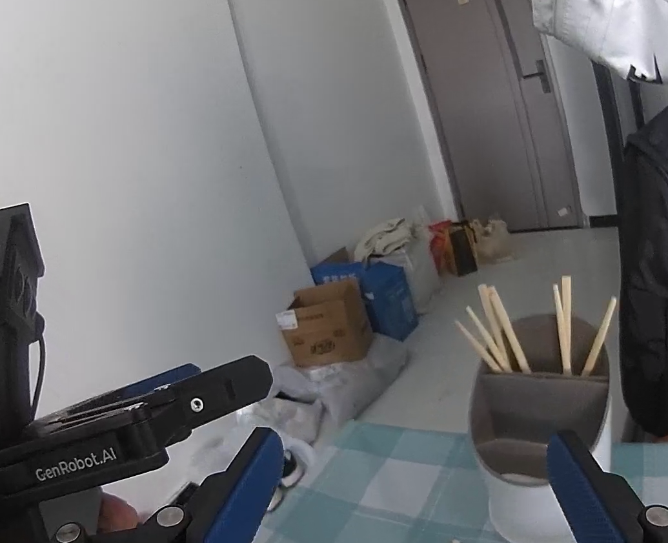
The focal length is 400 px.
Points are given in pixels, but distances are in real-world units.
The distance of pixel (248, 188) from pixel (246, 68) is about 1.7 feet.
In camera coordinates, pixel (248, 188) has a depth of 4.5 feet.
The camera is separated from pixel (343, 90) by 6.2 feet.
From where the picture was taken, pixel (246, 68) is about 4.6 feet away.
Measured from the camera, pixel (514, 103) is 7.0 feet away.
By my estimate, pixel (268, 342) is 4.5 feet from the camera.
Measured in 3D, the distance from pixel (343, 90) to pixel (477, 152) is 3.5 feet.
